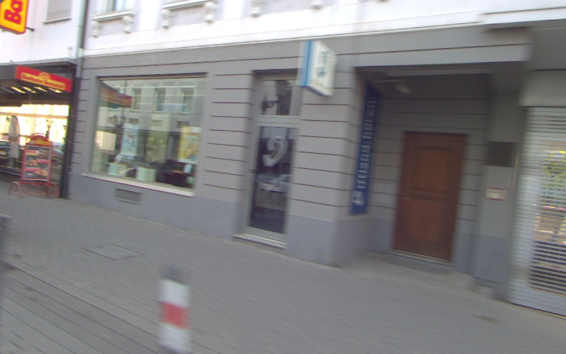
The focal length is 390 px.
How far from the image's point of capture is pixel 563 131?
22.1ft

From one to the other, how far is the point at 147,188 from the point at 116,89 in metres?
3.82

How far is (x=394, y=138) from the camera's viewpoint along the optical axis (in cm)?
823

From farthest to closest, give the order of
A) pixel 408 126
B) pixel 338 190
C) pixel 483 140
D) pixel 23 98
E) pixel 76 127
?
1. pixel 23 98
2. pixel 76 127
3. pixel 408 126
4. pixel 483 140
5. pixel 338 190

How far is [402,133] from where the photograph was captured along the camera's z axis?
26.7 feet

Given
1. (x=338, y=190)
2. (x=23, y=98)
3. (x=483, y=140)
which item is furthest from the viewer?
(x=23, y=98)

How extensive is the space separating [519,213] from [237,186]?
5148mm

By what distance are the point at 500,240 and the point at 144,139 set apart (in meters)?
9.89

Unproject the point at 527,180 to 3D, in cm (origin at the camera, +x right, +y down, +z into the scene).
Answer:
(431, 6, 697)

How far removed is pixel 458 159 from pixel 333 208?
2.92 meters

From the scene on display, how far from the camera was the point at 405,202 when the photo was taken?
8.23 m

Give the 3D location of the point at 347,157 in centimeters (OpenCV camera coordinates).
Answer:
(111, -32, 679)

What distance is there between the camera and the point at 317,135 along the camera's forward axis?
22.6ft

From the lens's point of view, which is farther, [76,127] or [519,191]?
[76,127]

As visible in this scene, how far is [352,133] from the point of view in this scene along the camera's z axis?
689 centimetres

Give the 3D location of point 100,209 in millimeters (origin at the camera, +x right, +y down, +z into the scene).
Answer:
(-4658, 802, 9875)

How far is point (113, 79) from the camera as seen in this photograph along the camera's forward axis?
10029 millimetres

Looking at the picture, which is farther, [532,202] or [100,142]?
[100,142]

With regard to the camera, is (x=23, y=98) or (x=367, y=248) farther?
(x=23, y=98)

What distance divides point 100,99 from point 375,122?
733cm

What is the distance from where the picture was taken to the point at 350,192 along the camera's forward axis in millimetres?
7080

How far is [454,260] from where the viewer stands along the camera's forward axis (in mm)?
7667

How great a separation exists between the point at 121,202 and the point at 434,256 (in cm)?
722
